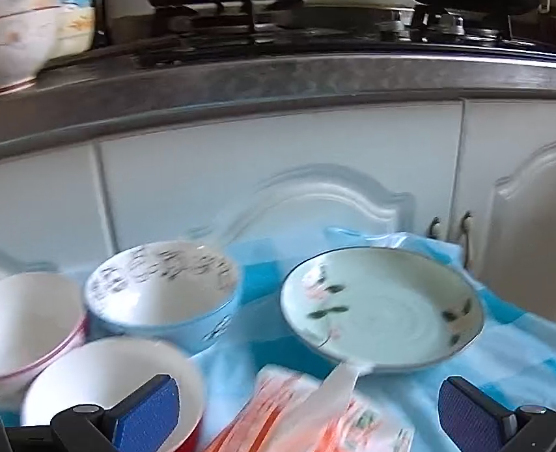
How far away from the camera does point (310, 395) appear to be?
0.21m

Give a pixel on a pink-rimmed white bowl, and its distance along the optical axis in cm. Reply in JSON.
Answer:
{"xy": [10, 332], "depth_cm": 31.5}

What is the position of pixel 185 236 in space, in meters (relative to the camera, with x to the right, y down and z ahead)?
(-0.089, 0.009, 0.457)

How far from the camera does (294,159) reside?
468mm

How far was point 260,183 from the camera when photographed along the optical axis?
465mm

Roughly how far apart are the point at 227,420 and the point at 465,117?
0.42m

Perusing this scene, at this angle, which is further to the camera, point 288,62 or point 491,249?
point 491,249

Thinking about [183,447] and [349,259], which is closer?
[183,447]

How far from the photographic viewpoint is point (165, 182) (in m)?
0.43

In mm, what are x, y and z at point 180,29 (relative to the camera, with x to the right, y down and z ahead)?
(-135, -268, 608)

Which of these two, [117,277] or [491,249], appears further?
[491,249]

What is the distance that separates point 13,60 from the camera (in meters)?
0.34

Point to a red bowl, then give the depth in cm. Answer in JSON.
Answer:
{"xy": [103, 385], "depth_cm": 26.5}

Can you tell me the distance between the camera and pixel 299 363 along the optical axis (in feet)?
1.11

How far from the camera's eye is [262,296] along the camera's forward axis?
0.41 meters

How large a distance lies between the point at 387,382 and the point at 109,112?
297mm

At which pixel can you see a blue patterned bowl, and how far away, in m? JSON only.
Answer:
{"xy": [162, 290], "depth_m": 0.380}

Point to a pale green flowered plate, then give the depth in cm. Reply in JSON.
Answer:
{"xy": [383, 310], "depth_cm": 39.0}

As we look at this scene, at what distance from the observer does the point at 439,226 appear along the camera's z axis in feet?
1.87

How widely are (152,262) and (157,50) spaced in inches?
8.77

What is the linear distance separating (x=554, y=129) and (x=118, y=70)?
1.791 feet
